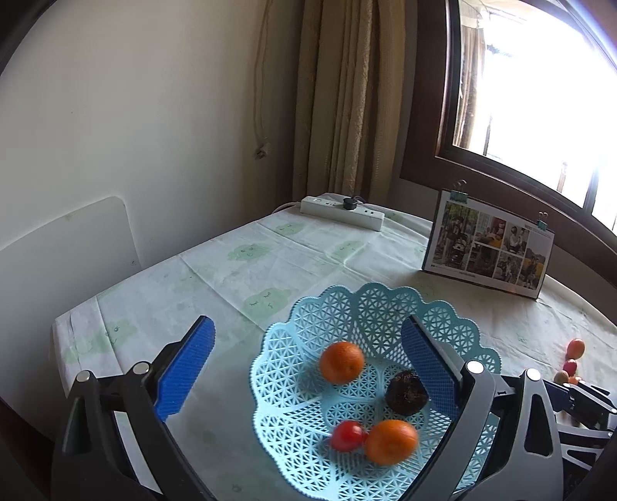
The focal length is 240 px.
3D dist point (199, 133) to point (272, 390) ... 653 mm
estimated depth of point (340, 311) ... 232 mm
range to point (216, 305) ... 268 mm
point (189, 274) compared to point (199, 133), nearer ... point (189, 274)
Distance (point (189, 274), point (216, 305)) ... 79 mm
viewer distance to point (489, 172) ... 654 mm
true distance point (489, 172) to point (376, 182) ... 465 mm
